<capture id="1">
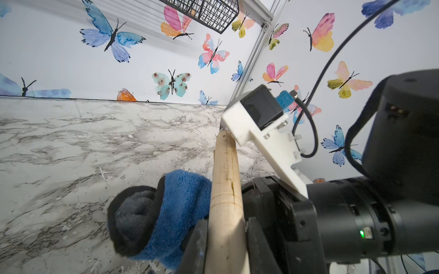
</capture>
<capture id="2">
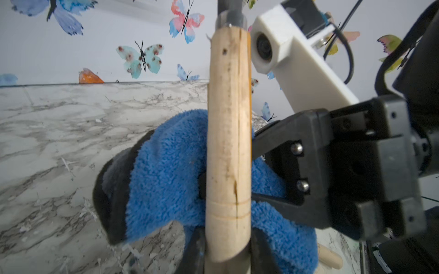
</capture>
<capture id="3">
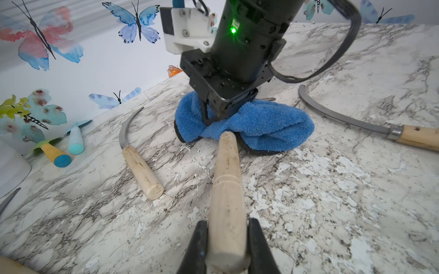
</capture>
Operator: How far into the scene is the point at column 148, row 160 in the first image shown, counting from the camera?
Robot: 34.1 cm
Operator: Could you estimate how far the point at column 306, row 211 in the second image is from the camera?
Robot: 8.8 cm
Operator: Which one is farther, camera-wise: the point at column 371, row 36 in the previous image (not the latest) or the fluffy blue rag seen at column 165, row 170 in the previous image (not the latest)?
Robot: the point at column 371, row 36 in the previous image (not the latest)
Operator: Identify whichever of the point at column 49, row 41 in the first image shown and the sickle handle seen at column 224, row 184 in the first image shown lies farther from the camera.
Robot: the point at column 49, row 41 in the first image shown
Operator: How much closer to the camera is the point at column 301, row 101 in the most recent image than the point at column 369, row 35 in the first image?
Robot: 20.8 cm
